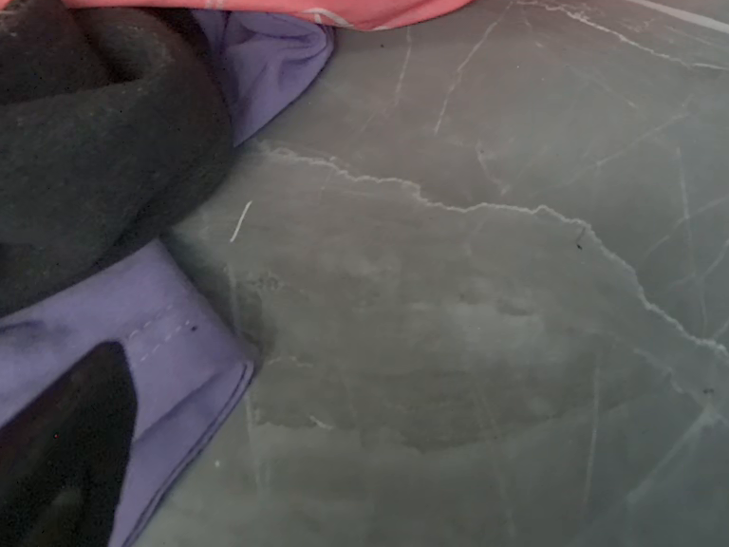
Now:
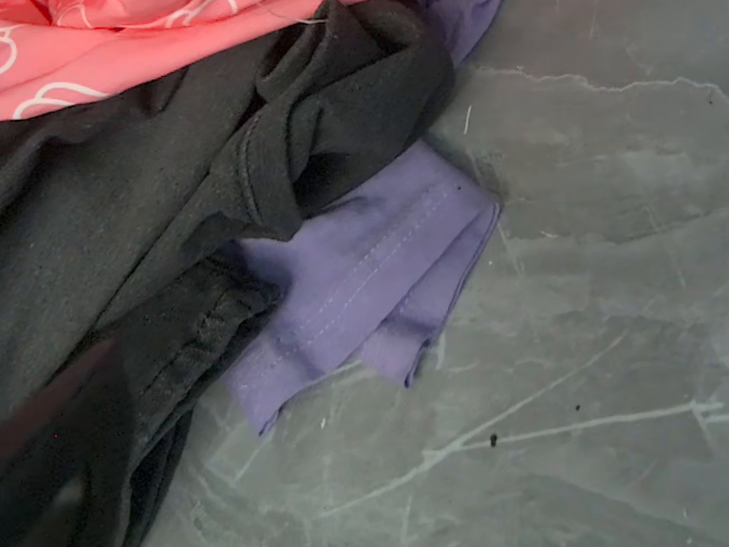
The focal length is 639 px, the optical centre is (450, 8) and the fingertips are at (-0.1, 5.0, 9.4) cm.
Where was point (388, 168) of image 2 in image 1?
[92, 280]
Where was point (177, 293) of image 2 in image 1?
out of view
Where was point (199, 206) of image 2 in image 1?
out of view
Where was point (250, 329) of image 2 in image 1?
out of view
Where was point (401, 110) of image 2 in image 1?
[108, 183]
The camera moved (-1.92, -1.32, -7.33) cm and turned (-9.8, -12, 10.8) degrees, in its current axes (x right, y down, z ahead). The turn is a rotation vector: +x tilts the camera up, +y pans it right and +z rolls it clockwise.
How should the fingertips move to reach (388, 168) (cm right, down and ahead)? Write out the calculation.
In image 1: (92, 280)
Lens distortion: small
Without the rotation = (92, 280) rotated by (9.8, 12, -10.8) degrees = (304, 185)
Parallax in x = 304 - 388 = -84 px
Pixels from centre = 304 - 450 = -146 px
Depth = (focal length * move right - pixels from centre * move ahead) / parallax = (639 * (-1.92) - (-146) * (-7.33)) / (-84) = (-1226.88 - 1070.18) / (-84) = -2297.06 / (-84) = 27.3 cm
Right of the camera ~ -2.6 cm
Down from the camera ~ 6.4 cm
Offset = (right, down, depth) - fingertips = (-2.6, 6.4, 27.3) - (-0.1, 5.0, 9.4) = (-2.5, 1.4, 17.9) cm
Would closing now pinch that exact spot? no
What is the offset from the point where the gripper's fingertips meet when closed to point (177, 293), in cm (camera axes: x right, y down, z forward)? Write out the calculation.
In image 1: out of view, so can't triangulate
Depth by eye ~ 24.5 cm
Right of the camera ~ -10.4 cm
Down from the camera ~ 10.2 cm
Offset = (right, down, depth) - fingertips = (-10.4, 10.2, 24.5) - (-0.1, 5.0, 9.4) = (-10.3, 5.2, 15.1) cm
Would closing now pinch that exact spot? no
